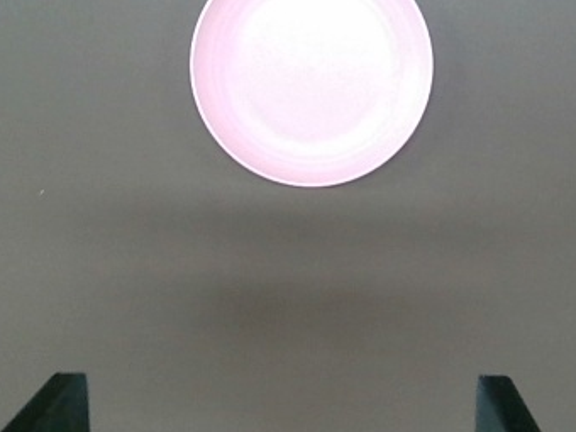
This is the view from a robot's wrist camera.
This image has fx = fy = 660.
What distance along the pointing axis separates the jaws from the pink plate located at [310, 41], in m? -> 0.400
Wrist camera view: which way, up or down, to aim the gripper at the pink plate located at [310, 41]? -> up
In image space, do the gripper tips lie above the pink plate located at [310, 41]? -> no
